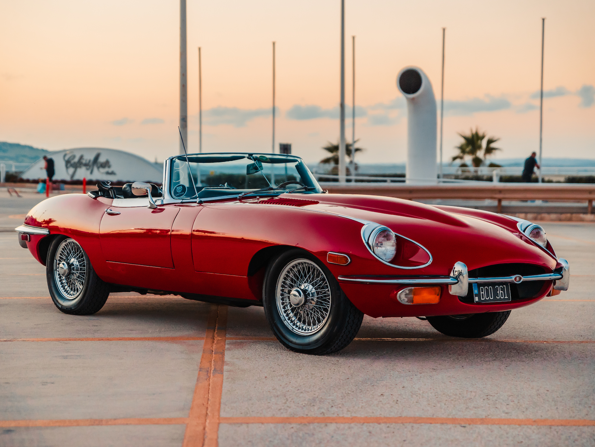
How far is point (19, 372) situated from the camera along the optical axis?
4.23 meters

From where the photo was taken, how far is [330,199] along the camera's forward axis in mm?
5392

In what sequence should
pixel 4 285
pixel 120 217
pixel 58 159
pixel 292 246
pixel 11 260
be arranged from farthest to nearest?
1. pixel 58 159
2. pixel 11 260
3. pixel 4 285
4. pixel 120 217
5. pixel 292 246

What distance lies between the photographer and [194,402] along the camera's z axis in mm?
3696

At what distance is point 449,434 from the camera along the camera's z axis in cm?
326

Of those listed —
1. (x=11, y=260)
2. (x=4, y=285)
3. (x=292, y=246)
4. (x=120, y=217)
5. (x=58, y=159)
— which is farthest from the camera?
(x=58, y=159)

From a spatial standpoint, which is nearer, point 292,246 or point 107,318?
point 292,246

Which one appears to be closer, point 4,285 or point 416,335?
point 416,335

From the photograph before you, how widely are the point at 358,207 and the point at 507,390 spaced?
66.7 inches

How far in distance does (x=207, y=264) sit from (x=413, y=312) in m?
1.57

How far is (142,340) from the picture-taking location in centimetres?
519

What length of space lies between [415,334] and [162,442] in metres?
2.81

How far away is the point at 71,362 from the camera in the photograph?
4.49 metres

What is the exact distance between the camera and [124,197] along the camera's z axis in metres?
6.49

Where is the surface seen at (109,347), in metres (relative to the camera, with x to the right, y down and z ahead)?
(-1.31, 0.86, 4.94)

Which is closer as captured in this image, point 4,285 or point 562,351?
point 562,351

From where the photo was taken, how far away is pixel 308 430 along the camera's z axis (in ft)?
10.8

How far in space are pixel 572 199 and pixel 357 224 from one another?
1622cm

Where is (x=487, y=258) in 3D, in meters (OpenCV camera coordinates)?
(1.22, 0.22, 4.58)

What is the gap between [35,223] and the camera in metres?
6.66

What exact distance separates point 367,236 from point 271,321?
3.08 ft

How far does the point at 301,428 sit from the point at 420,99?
63.9 ft

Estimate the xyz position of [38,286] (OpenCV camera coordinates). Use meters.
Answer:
(-2.84, 0.69, 7.75)
